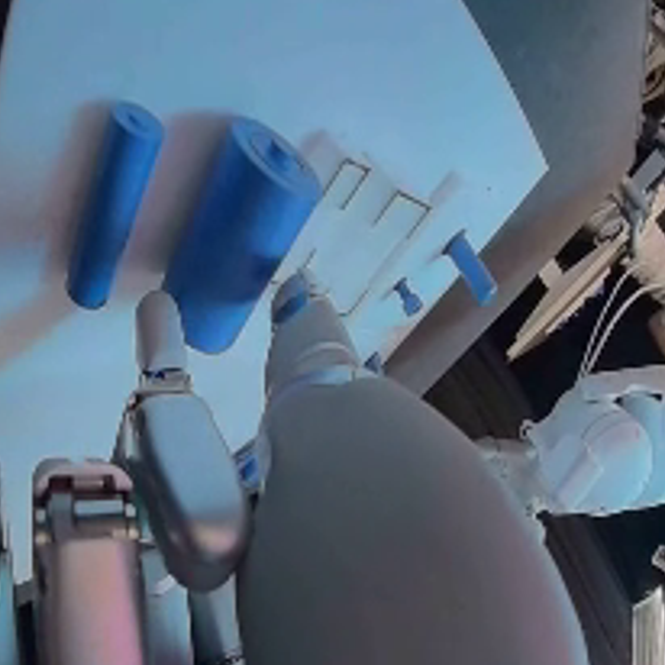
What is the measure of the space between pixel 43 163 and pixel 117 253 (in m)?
0.03

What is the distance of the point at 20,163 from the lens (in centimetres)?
8.8

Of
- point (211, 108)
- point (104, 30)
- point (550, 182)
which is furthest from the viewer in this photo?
point (550, 182)

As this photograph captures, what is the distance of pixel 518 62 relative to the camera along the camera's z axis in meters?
0.21

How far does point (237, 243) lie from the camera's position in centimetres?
12.3

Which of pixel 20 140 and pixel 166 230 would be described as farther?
pixel 166 230

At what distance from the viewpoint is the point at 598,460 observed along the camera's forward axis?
1.144 feet

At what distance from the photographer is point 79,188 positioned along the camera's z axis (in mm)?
105

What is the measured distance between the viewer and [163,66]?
0.10 meters

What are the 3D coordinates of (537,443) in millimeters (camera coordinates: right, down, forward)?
(202, 81, 398)

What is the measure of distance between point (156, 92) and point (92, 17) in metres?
0.03

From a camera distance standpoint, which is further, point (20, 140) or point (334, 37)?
point (334, 37)

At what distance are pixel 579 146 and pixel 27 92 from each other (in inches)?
17.43

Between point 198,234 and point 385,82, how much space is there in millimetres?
88

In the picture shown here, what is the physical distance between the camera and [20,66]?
0.244 ft

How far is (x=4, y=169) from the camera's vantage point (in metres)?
0.09

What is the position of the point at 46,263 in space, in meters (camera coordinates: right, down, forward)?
(-0.085, -0.019, 0.112)

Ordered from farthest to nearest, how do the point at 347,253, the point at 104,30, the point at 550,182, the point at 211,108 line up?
the point at 550,182 > the point at 347,253 > the point at 211,108 > the point at 104,30

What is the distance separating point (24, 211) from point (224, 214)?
0.06 metres

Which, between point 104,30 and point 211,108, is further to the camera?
point 211,108

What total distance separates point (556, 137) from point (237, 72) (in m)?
0.30

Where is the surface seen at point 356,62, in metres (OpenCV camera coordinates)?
(0.010, -0.075, 0.144)

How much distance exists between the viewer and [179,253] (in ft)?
0.44
